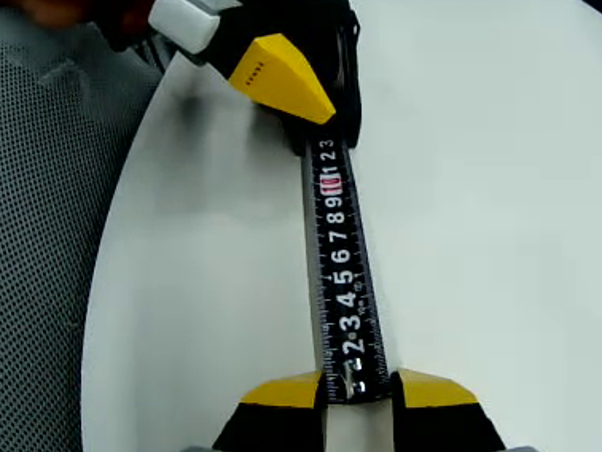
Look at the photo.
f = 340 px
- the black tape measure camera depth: 11.6 cm
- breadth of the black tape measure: 2.3 cm
